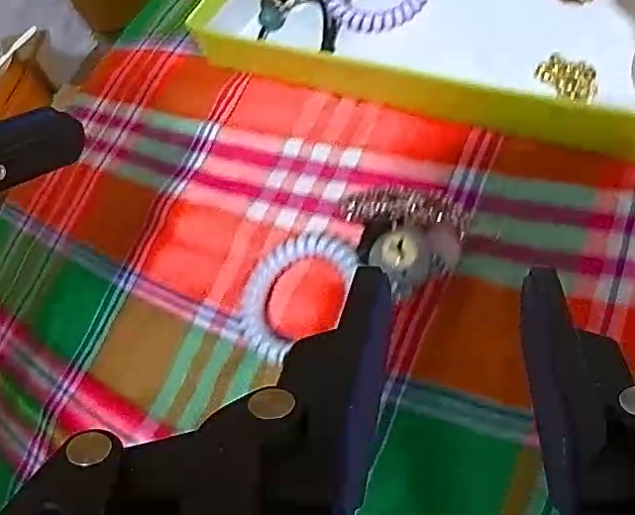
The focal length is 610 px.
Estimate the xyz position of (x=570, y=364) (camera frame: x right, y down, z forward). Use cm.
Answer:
(3.8, 1.8, 8.8)

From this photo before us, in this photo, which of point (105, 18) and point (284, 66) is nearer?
point (284, 66)

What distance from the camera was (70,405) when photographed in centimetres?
25.9

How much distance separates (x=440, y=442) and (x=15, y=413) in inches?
8.15

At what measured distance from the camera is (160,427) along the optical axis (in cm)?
23.6

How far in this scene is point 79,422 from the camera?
253 mm

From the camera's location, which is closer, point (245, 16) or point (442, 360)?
point (442, 360)

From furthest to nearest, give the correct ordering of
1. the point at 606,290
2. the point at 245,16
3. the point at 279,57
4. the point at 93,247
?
the point at 245,16 → the point at 93,247 → the point at 279,57 → the point at 606,290

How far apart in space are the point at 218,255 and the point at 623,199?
0.547 ft

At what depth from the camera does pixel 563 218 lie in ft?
0.673

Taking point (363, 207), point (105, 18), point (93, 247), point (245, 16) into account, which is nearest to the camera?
point (363, 207)

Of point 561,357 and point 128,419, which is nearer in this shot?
point 561,357

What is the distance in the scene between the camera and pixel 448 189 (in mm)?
231

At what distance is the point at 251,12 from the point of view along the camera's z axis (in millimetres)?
330

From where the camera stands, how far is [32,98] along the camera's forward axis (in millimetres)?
916

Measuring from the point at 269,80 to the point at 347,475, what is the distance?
25.6 cm

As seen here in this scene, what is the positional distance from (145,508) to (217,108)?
0.848ft

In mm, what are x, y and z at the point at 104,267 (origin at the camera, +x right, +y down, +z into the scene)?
(-106, 9, 291)

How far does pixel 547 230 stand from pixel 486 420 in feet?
0.234

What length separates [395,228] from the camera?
0.211 m

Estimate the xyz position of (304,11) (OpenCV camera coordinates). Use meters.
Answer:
(-0.010, -0.133, 0.316)

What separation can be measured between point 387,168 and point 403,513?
13.6 cm

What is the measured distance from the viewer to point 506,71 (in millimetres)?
243
